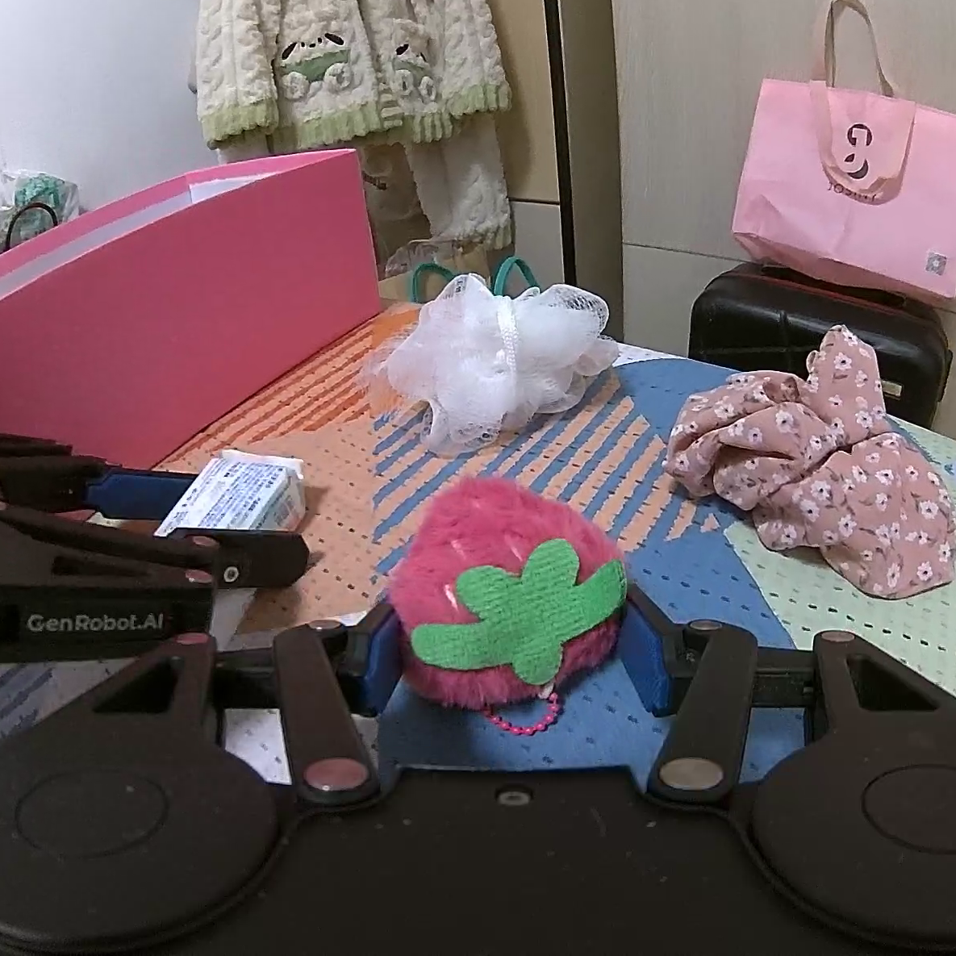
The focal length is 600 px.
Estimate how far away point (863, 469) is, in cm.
16.0
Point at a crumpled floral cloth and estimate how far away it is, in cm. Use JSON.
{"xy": [820, 457], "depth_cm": 16.5}
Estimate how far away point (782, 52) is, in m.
0.633
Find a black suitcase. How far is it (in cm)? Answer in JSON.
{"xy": [803, 327], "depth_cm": 65.9}
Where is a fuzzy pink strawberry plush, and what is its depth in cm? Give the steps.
Position in the image: (506, 553)
Edges: (460, 708), (550, 499)
Span in the image = √((550 - 460)² + (708 - 499)²) = 228 px
Physical span ≈ 5.1 cm
Depth = focal length · physical span / span in the image = 600 · 5.1 / 228 = 13.4 cm
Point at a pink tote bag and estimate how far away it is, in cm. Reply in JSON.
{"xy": [853, 189], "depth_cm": 60.4}
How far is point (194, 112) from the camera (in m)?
1.134
